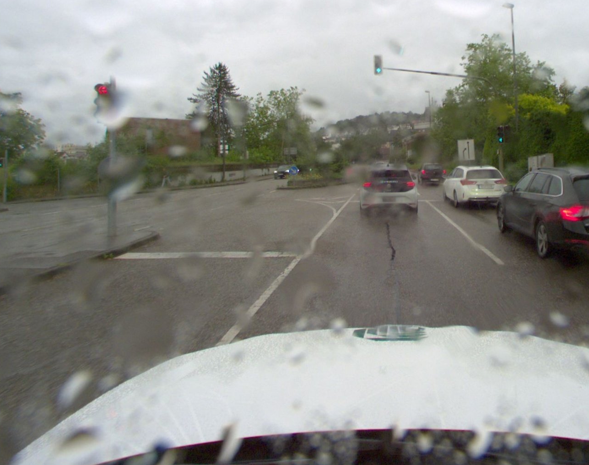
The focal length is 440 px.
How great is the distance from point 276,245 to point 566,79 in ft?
230

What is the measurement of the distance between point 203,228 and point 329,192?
12.9 meters

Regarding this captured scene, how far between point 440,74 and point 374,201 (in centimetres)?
1150

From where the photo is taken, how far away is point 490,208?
13.7m

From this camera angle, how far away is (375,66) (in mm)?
20793

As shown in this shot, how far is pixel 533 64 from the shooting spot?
141 ft

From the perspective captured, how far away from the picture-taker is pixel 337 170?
114 feet

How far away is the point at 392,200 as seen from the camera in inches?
492

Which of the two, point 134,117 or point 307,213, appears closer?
point 307,213

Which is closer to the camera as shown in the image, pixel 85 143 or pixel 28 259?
pixel 28 259

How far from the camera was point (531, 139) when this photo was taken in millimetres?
20399

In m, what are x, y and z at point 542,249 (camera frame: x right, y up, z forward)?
(3.91, -0.31, 6.53)

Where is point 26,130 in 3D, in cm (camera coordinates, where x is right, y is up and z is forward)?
(-3670, 1481, 6977)

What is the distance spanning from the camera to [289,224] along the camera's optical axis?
12.1 m

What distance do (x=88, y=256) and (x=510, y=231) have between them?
312 inches

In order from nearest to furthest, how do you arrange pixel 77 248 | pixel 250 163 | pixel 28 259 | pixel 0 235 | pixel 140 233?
pixel 28 259, pixel 77 248, pixel 140 233, pixel 0 235, pixel 250 163

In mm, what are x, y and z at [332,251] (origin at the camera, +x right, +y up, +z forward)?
(720, -320, 8077)

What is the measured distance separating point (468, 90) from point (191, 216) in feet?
135

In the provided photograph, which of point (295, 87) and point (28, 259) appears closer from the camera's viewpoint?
point (28, 259)

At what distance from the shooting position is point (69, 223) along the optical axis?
1510cm

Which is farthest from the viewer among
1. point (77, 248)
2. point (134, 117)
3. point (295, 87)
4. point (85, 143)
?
point (295, 87)

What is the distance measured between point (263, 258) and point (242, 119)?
75.9 m

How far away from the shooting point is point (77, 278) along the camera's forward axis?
23.5ft
